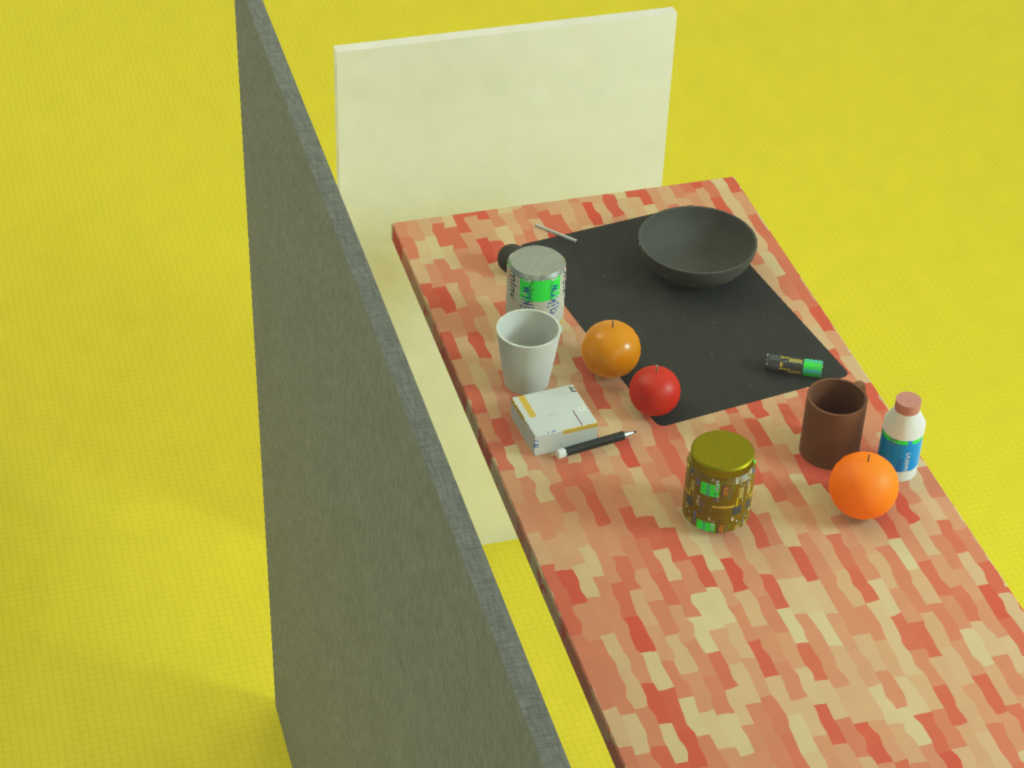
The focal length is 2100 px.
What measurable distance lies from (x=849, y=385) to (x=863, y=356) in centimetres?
172.6

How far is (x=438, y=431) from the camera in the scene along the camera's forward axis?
3547 mm

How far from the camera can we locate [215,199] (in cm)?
457.5

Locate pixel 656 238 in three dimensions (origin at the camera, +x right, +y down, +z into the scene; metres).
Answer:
(0.195, -0.197, 2.838)

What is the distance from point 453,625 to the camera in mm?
1864

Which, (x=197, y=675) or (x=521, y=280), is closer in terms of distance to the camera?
(x=521, y=280)

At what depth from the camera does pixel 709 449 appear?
2380mm

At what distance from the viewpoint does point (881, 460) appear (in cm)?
241.5

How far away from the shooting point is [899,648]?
7.477ft

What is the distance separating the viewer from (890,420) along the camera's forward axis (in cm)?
245.7

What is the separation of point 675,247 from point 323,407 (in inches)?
25.57

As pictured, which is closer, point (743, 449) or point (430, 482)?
point (430, 482)

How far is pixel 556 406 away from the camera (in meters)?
2.538

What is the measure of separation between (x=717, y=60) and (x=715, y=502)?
2.900 metres

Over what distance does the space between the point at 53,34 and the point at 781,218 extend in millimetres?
1853

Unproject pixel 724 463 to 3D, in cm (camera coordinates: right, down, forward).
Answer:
(23.9, 8.9, 236.2)

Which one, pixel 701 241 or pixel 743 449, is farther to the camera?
pixel 701 241
